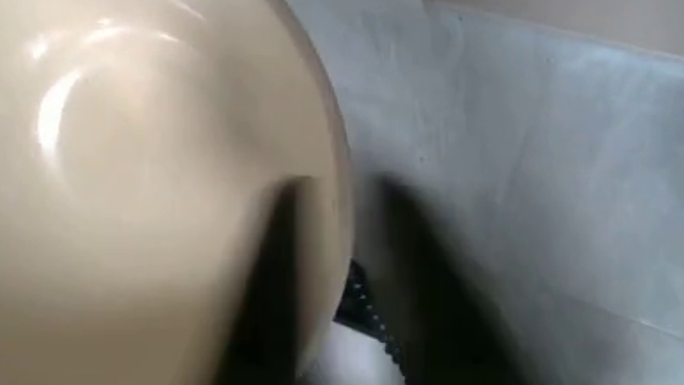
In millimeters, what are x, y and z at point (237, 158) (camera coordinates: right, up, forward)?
(-33, 11, 179)

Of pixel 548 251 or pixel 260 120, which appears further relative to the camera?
pixel 548 251

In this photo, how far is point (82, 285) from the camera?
0.622 feet

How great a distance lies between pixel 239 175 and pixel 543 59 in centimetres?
56.7

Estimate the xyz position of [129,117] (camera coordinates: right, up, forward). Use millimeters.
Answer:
(-70, 25, 187)

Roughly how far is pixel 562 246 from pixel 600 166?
3.81 inches

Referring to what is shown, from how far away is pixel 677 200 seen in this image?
64.1cm

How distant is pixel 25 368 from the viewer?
0.168 metres

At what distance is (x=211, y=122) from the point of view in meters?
0.181

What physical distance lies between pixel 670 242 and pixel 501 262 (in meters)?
0.176

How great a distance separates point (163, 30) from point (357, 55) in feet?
1.821

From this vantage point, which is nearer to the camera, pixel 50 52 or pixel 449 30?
pixel 50 52

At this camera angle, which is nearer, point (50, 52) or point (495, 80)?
point (50, 52)

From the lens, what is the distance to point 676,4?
53.0 cm

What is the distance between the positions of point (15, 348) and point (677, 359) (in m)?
0.679

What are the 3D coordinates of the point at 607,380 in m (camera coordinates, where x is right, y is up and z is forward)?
(0.300, -0.215, 0.671)

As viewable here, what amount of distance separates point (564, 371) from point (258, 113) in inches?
24.92

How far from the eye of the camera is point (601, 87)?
65.3 centimetres

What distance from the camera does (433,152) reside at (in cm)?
69.8

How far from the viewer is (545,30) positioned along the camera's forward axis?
564mm

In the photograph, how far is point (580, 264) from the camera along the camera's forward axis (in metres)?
0.668
